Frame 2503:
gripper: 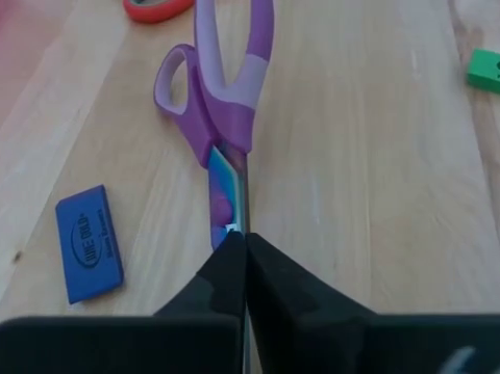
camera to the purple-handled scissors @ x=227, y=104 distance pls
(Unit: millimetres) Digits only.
122
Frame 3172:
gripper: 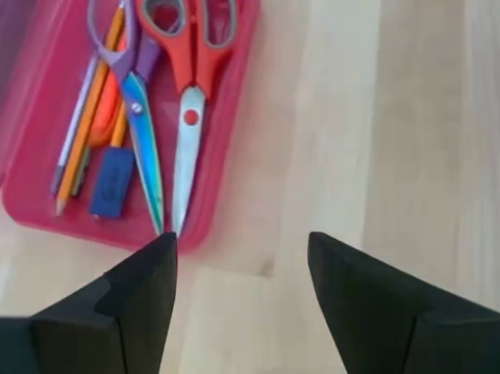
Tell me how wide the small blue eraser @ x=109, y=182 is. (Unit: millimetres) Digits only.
23
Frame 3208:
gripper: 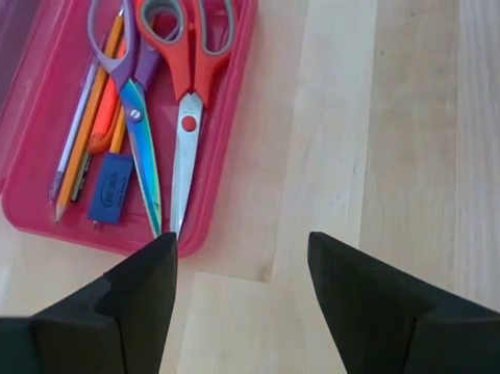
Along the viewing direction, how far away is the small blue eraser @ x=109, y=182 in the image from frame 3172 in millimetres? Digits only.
228
